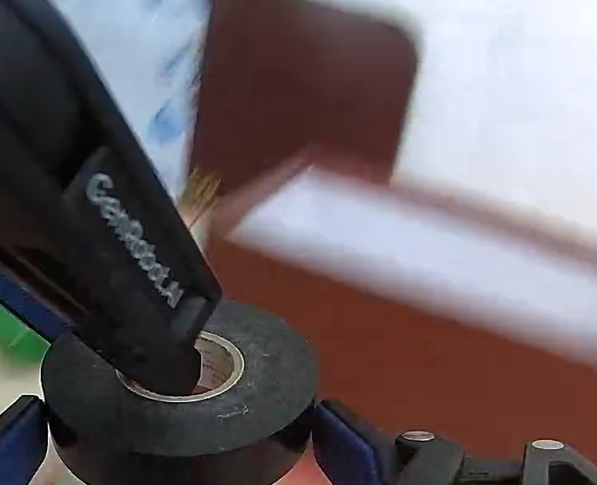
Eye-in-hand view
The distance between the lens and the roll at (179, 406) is 4.2 inches.
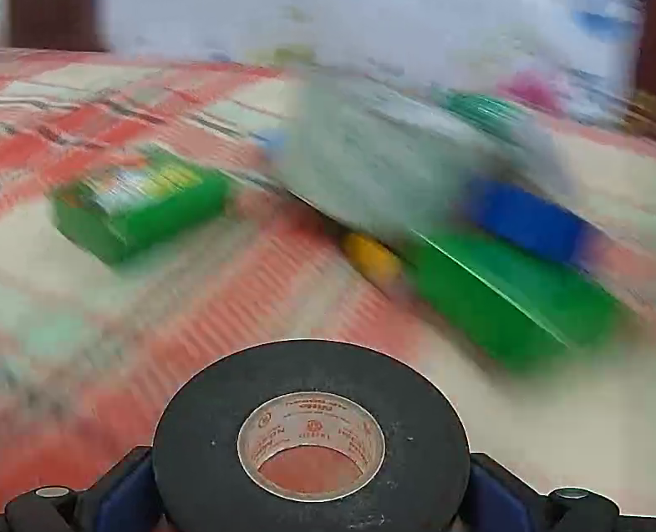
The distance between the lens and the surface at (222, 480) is 4.0 inches.
